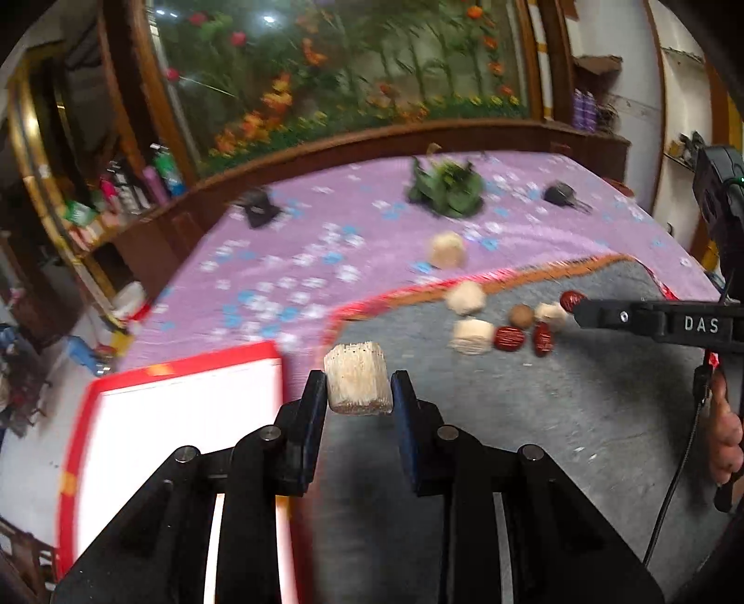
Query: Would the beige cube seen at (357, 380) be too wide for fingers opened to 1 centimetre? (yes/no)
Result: Yes
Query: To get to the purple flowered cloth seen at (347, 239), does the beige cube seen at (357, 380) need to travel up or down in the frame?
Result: up
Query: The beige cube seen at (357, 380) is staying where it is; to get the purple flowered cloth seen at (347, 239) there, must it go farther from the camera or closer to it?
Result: closer
